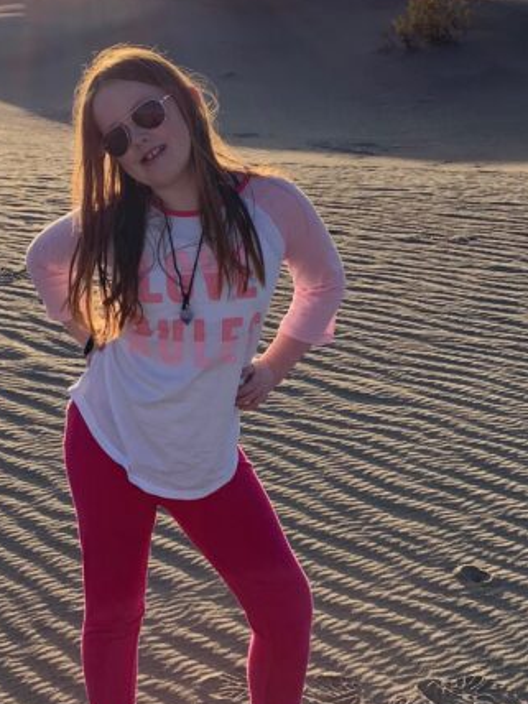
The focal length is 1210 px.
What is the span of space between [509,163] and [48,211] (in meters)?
10.2

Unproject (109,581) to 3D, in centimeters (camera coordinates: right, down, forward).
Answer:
(-32, 47, 250)

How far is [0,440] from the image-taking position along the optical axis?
4.92 meters

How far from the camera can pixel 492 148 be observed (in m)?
20.3

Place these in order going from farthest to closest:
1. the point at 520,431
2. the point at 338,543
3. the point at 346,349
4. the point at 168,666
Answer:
the point at 346,349 → the point at 520,431 → the point at 338,543 → the point at 168,666

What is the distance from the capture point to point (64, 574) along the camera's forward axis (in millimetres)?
3935

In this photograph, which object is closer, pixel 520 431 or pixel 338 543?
pixel 338 543

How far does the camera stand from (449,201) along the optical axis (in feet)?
33.1

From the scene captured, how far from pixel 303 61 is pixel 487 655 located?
25.8 m

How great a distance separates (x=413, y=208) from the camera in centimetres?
975

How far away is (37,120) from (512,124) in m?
8.90

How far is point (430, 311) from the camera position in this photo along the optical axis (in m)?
6.71

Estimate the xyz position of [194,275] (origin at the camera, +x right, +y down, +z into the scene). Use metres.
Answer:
(-0.13, -0.15, 2.30)

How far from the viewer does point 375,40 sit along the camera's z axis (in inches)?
1150

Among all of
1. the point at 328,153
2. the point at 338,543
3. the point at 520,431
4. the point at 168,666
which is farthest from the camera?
the point at 328,153

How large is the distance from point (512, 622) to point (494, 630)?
75 mm

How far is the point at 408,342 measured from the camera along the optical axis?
6.19 meters

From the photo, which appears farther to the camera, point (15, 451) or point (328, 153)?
point (328, 153)

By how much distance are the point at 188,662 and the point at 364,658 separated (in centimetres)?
50

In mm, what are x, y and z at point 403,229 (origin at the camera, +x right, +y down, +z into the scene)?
(998, -890, 8827)

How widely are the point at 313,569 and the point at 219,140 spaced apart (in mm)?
1965

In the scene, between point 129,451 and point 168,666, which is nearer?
point 129,451

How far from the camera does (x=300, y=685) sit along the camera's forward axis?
273 cm
